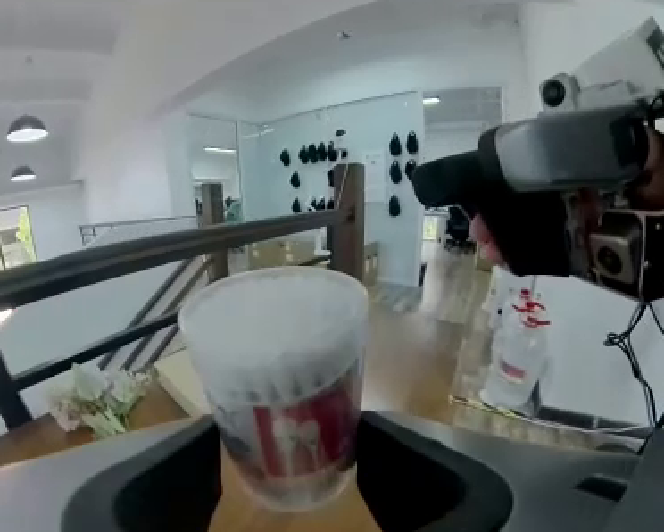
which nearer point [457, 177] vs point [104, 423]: Point [457, 177]
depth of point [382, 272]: 3.7 meters
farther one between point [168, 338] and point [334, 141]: Point [334, 141]
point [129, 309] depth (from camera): 1.7 meters
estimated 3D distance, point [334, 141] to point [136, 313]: 3.2 meters
